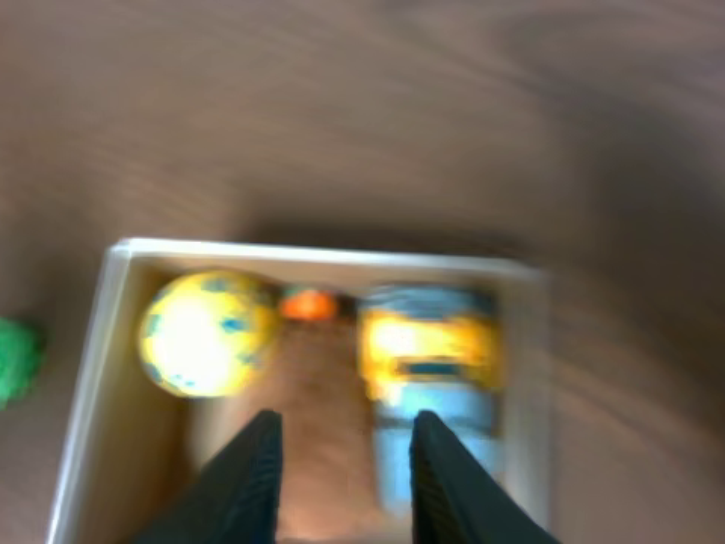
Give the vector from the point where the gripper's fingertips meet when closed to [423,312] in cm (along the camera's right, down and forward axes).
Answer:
(3.3, -1.6, 13.7)

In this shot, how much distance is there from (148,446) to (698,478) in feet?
0.979

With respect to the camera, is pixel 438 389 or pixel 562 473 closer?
pixel 438 389

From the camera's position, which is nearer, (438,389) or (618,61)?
(438,389)

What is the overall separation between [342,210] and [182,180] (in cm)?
11.9

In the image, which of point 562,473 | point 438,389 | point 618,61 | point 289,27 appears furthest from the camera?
point 289,27

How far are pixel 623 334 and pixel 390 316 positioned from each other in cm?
15.7

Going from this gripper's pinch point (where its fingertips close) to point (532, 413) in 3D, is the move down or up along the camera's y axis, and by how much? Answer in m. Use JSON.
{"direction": "down", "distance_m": 0.048}

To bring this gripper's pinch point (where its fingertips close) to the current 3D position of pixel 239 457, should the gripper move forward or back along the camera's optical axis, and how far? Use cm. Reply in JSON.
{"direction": "back", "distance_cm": 2.1}

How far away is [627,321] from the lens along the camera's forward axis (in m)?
0.300

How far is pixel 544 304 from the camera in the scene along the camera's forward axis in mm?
306

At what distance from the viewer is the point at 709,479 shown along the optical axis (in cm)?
27.5

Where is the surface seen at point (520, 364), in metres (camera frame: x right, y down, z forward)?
(0.094, 0.056, 0.298)

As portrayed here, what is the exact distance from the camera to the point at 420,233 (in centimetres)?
32.4

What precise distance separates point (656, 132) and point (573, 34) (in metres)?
0.092

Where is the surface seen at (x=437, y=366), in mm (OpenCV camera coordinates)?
(34, 43, 224)

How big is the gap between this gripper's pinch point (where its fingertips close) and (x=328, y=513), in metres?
0.206

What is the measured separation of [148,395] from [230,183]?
0.158 metres

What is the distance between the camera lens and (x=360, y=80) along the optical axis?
35.6cm

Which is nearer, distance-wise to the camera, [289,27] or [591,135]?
[591,135]

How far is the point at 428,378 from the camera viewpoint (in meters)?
0.222

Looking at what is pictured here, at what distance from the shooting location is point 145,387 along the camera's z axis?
24.6cm

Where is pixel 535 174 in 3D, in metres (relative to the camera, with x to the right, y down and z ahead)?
(0.114, -0.065, 0.328)

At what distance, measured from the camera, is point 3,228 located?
0.345m

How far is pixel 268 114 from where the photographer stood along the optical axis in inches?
13.95

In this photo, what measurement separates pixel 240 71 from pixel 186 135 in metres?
0.064

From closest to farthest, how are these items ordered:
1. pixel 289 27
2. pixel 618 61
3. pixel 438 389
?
1. pixel 438 389
2. pixel 618 61
3. pixel 289 27
